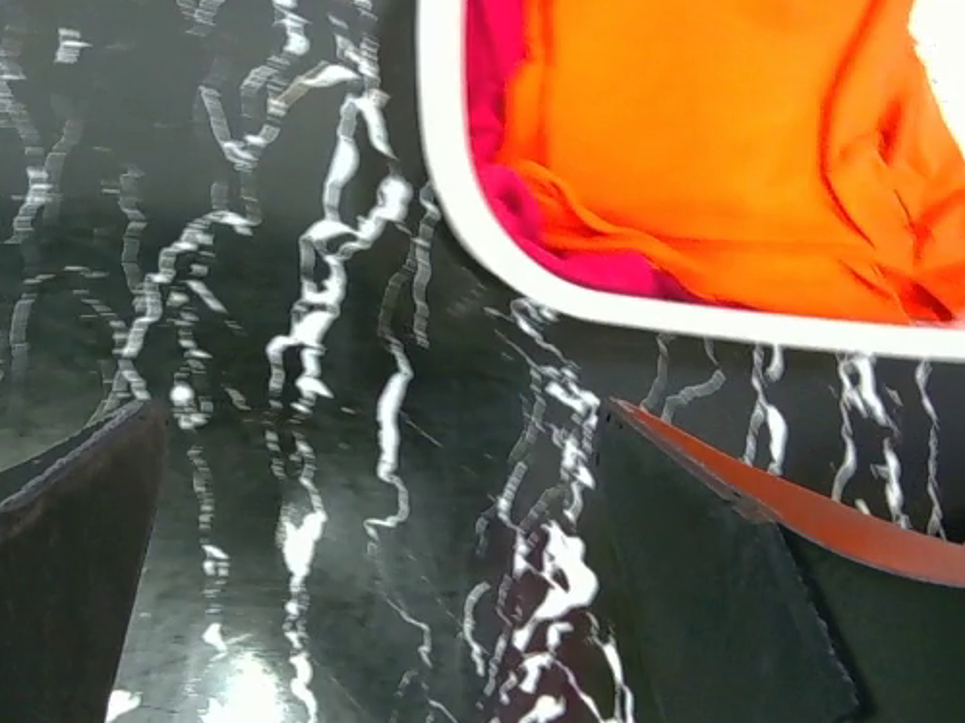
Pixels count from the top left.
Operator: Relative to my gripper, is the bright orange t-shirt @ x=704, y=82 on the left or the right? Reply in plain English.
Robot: Hmm, right.
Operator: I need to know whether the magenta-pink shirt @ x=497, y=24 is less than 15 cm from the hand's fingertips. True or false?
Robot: False.
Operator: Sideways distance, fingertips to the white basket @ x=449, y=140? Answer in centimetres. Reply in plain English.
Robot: 2.6 cm right to line up with the white basket @ x=449, y=140.
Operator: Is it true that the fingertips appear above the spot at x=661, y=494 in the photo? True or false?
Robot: True.
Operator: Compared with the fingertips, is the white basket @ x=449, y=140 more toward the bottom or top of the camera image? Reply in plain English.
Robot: The white basket @ x=449, y=140 is nearer the top of the camera image than the fingertips.
